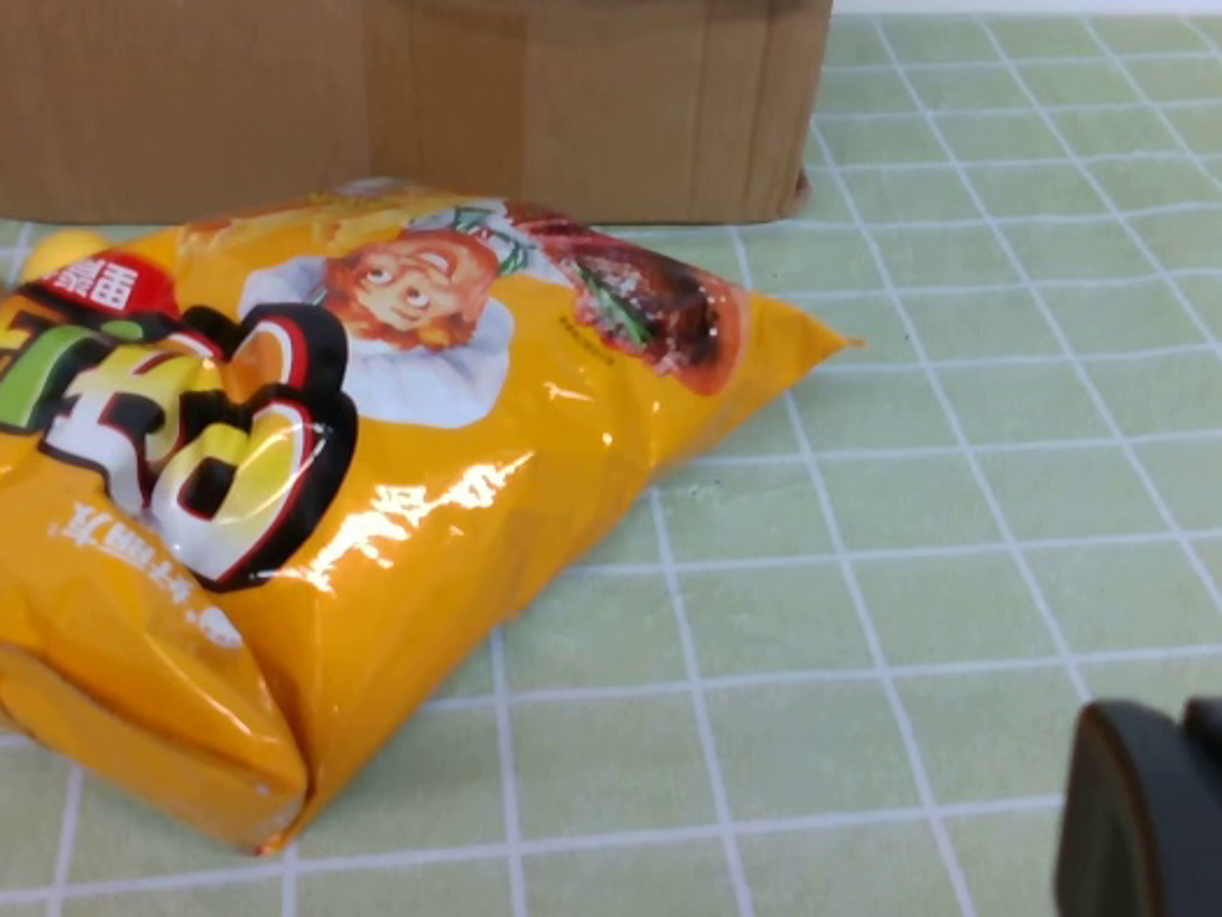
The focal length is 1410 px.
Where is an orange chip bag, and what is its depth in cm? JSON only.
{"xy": [210, 499], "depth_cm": 29.8}
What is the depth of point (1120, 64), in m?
0.632
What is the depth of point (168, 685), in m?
0.274
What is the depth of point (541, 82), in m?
0.464
